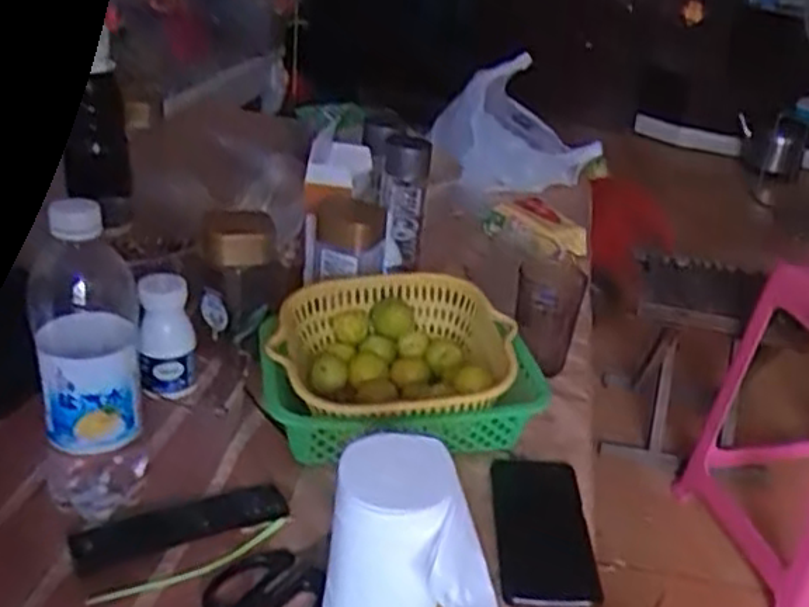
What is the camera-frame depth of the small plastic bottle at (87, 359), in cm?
59.5
